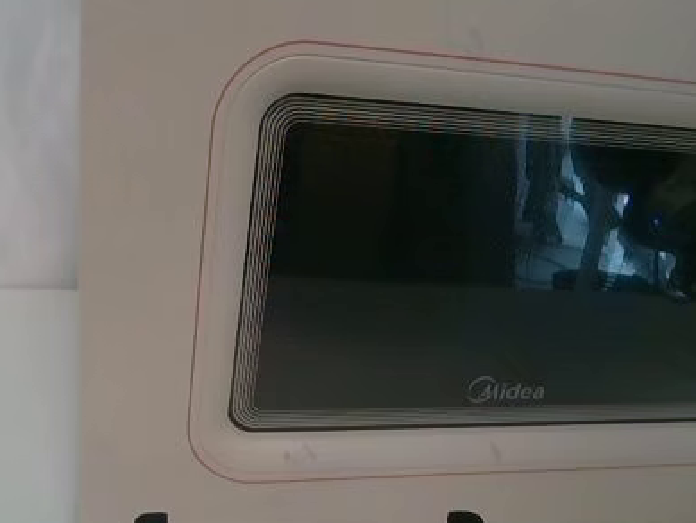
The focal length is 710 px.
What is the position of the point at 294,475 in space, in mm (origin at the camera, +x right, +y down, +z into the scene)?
(-21, 84, 273)

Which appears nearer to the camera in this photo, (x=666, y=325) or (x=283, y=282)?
(x=283, y=282)

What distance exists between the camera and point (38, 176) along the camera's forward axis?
481 millimetres

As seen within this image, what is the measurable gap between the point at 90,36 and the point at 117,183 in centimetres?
4.2

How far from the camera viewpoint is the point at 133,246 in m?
0.214

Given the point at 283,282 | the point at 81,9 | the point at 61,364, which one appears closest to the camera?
the point at 81,9

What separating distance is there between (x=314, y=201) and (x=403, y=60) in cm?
5.1

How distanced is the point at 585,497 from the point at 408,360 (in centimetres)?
12.1

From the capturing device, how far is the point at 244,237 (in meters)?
0.226

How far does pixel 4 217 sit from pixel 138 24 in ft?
1.155

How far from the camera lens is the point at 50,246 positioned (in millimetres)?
505

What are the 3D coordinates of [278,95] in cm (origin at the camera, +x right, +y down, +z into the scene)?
(-2.1, -4.8, 21.0)

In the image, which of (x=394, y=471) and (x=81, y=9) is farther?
(x=394, y=471)

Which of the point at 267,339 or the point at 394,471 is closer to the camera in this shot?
the point at 267,339

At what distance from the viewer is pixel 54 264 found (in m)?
0.512

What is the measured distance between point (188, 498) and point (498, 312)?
138 millimetres

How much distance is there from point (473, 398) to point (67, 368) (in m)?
0.261

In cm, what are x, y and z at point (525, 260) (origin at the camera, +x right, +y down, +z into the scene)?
(6.4, 0.0, 26.8)

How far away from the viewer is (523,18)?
22.2cm

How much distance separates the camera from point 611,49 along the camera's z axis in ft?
0.769

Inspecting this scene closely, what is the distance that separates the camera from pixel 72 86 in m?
0.463

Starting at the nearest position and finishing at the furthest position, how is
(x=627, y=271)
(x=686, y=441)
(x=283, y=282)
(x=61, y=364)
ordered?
(x=283, y=282) → (x=627, y=271) → (x=686, y=441) → (x=61, y=364)

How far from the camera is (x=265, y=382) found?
25.6 centimetres
